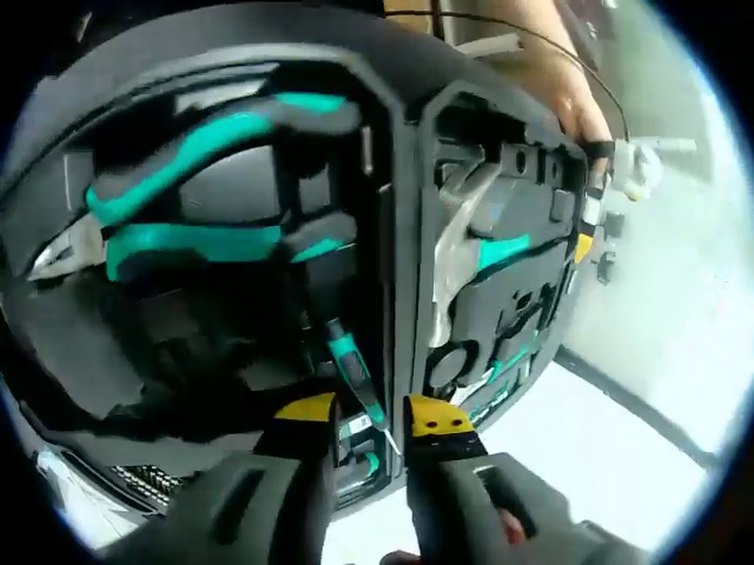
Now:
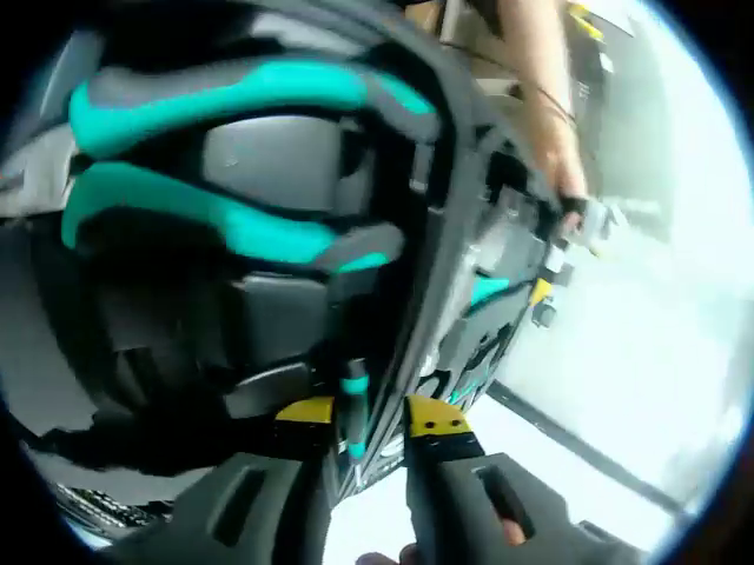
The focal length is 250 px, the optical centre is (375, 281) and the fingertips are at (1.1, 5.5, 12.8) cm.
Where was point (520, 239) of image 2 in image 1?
[531, 194]
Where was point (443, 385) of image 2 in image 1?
[474, 357]
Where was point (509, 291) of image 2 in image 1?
[535, 250]
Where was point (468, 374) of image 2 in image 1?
[507, 343]
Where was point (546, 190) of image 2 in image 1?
[559, 137]
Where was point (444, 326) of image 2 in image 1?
[442, 295]
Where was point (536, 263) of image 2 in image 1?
[566, 216]
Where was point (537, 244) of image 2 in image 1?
[562, 196]
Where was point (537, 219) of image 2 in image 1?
[560, 170]
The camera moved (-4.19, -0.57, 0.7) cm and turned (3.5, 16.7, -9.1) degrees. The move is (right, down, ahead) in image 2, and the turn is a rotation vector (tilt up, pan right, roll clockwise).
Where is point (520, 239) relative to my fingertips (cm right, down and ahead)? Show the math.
Match in image 1: (531, 194)
Lens distortion: noticeable, but triangulation still works here
Corrected for the turn = (531, 194) rotated by (-3.5, -16.7, 9.1) degrees = (450, 237)
Shift in x = 450 - 520 = -70 px
Pixels from centre = 450 - 375 = 75 px
Depth = (focal length × move right - pixels from centre × move ahead) / shift = (250 × (-4.19) - 75 × 0.7) / (-70) = (-1047.5 - 52.5) / (-70) = -1100 / (-70) = 15.7 cm
Right of the camera ≈ 10.5 cm
Down from the camera ≈ -3.0 cm
From the fingertips = (right, down, depth) - fingertips = (10.5, -3.0, 15.7) - (1.1, 5.5, 12.8) = (9.4, -8.5, 2.9) cm
Between the fingers? no
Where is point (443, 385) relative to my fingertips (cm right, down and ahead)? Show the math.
Match in image 1: (474, 357)
Lens distortion: small
Corrected for the turn = (474, 357) rotated by (-3.5, -16.7, 9.1) degrees = (384, 377)
Shift in x = 384 - 443 = -59 px
Pixels from centre = 384 - 375 = 9 px
Depth = (focal length × move right - pixels from centre × move ahead) / shift = (250 × (-4.19) - 9 × 0.7) / (-59) = (-1047.5 - 6.3) / (-59) = -1053.8 / (-59) = 17.9 cm
Right of the camera ≈ 5.4 cm
Down from the camera ≈ 8.3 cm
From the fingertips = (right, down, depth) - fingertips = (5.4, 8.3, 17.9) - (1.1, 5.5, 12.8) = (4.3, 2.8, 5.1) cm
Between the fingers? no
